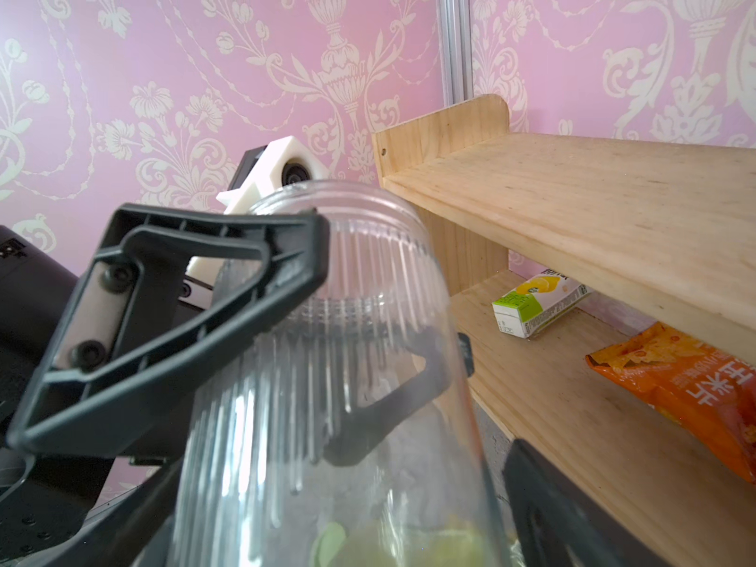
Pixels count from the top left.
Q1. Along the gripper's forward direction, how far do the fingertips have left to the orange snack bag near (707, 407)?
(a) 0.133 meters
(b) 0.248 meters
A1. a

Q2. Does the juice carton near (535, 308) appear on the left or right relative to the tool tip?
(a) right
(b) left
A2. a

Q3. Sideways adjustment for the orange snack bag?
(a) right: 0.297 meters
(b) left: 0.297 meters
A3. a

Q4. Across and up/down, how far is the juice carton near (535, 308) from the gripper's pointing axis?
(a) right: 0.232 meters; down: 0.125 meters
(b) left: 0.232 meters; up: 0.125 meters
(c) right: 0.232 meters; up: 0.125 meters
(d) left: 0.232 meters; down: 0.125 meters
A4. a

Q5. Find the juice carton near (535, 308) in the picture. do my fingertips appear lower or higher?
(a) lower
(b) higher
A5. a

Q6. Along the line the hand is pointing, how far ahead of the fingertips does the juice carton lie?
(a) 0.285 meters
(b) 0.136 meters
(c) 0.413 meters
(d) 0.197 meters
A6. a

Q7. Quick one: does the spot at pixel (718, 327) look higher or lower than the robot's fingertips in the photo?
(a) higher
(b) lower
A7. a

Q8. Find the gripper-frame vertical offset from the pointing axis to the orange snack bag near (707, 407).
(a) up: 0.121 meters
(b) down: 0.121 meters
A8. b

